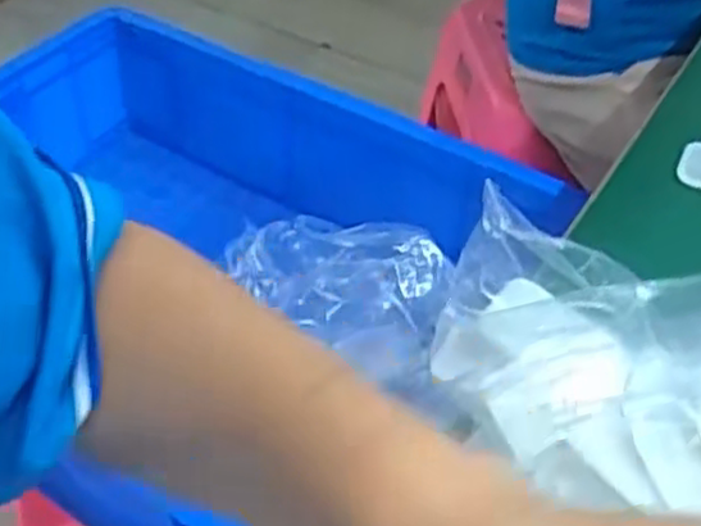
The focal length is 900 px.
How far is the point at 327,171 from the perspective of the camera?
0.864 metres

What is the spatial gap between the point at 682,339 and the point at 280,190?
551mm

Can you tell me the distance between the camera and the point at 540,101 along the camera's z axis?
2.958 feet

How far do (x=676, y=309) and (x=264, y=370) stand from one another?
0.715 ft

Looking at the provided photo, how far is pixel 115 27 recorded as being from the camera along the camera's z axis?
846mm

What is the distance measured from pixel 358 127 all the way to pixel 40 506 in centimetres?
40.4

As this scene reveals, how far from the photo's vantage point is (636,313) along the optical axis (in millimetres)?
412

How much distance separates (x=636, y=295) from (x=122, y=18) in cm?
60.6

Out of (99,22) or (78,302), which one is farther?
(99,22)

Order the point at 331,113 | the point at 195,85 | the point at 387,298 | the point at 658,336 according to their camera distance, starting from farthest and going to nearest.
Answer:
1. the point at 195,85
2. the point at 331,113
3. the point at 387,298
4. the point at 658,336

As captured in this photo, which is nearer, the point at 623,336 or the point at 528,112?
the point at 623,336

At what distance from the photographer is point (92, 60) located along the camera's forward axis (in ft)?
2.898

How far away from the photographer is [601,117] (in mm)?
833

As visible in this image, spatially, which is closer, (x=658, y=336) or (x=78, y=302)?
(x=78, y=302)

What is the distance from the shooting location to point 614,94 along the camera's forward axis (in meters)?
0.828

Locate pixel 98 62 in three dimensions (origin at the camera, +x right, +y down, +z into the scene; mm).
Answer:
(-254, -202, 885)

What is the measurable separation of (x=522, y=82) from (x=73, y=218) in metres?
0.719

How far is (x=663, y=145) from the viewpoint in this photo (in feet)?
1.757

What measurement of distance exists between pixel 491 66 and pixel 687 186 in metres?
0.617

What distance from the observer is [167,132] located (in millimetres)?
918

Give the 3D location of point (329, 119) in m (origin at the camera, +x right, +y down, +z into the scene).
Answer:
(-0.018, -0.126, 0.788)

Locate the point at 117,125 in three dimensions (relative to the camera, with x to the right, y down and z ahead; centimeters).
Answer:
(-24.6, -14.5, 92.9)

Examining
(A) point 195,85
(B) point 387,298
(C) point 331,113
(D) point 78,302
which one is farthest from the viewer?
(A) point 195,85
